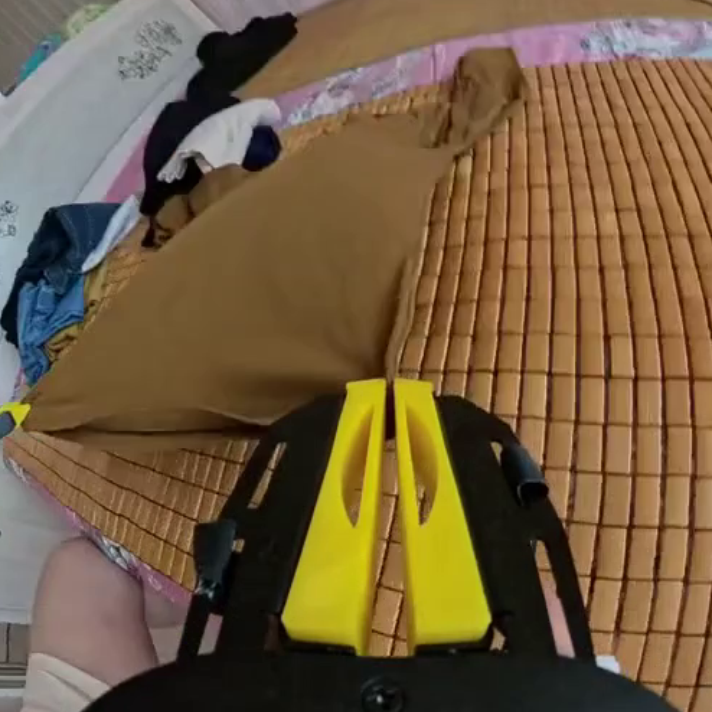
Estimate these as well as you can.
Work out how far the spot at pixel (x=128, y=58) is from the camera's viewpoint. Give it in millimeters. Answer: Approx. 1166 millimeters
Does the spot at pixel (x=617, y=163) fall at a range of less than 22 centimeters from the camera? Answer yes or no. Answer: No
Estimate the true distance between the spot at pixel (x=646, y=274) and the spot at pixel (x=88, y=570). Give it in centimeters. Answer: Approx. 78.4 centimeters
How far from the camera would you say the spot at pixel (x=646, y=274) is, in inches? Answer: Approx. 12.3 inches
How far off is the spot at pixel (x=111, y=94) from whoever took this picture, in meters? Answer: Approx. 1.144 meters
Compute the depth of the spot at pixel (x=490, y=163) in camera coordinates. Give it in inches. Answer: Approx. 18.3 inches
